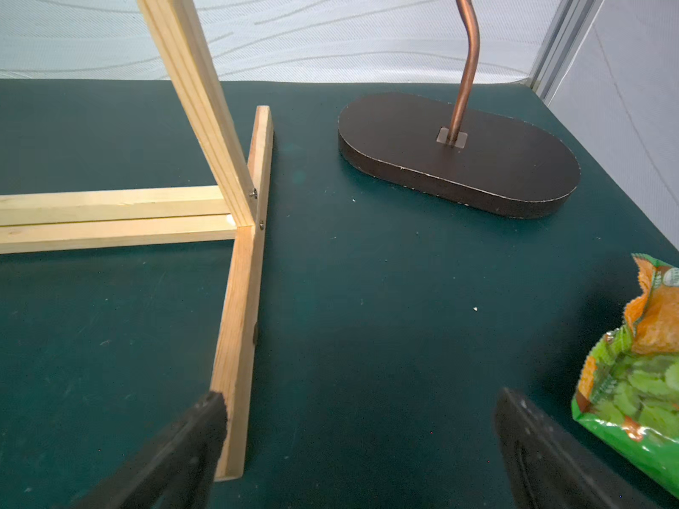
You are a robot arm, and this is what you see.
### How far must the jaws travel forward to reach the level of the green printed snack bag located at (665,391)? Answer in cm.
The forward offset of the green printed snack bag located at (665,391) from the gripper's fingertips along the gripper's pointing direction is 2.5cm.

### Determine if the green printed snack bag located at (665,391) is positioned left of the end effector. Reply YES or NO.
NO

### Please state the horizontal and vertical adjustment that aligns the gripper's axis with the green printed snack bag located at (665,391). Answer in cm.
To center the green printed snack bag located at (665,391) on the tool axis, the gripper moves 13.8cm to the right and 2.2cm down.

